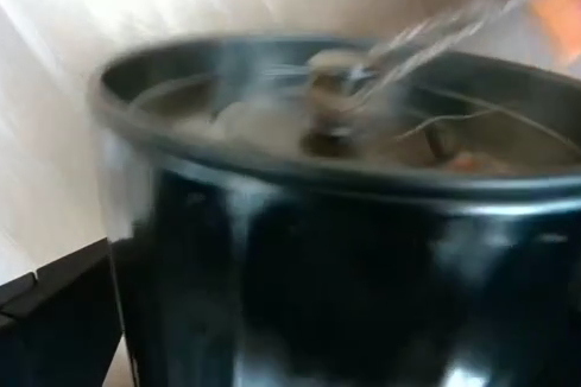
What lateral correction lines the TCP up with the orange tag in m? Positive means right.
0.070
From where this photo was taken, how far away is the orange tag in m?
0.092
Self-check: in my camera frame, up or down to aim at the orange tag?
up
